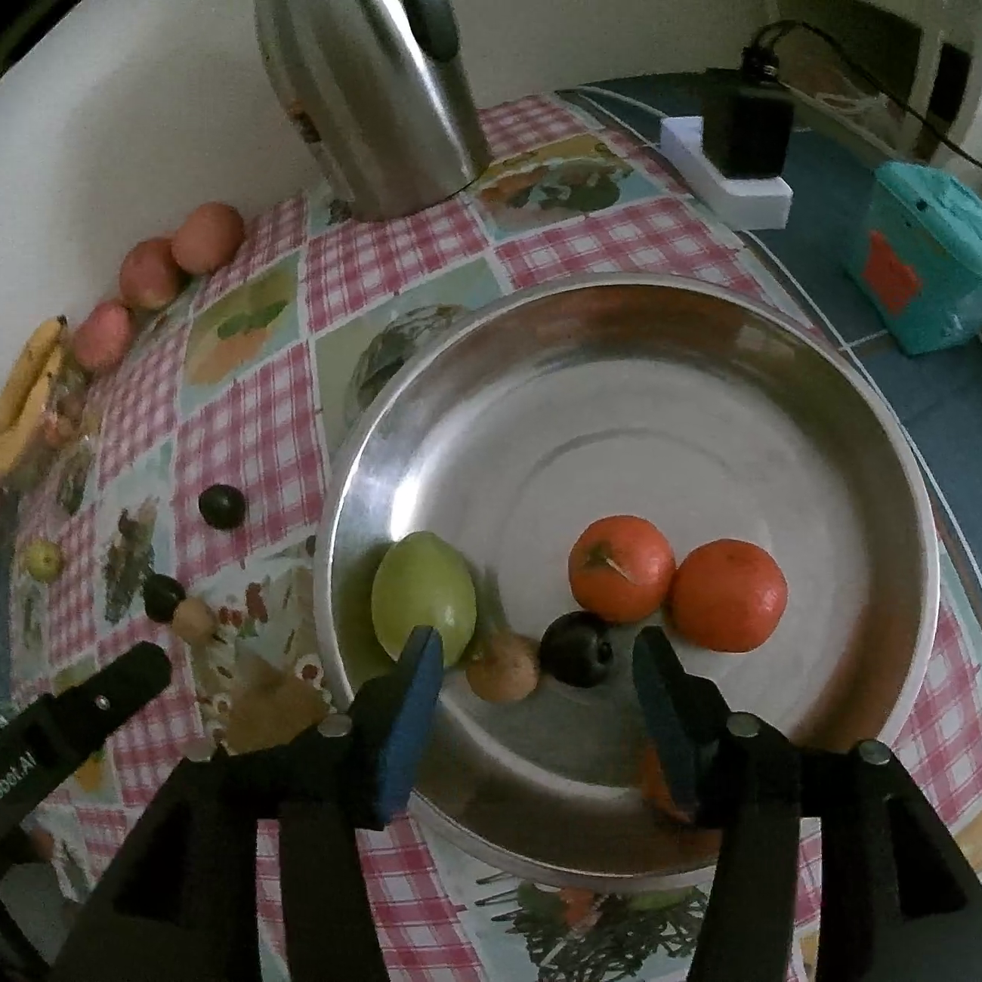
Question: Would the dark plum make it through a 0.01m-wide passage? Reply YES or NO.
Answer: NO

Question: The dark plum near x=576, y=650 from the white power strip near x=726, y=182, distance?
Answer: Roughly 0.261m.

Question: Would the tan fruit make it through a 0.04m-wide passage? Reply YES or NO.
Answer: YES

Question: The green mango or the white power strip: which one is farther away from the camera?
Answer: I think the white power strip.

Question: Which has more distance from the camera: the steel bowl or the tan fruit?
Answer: The steel bowl is more distant.

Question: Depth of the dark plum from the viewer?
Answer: It's 0.147m away.

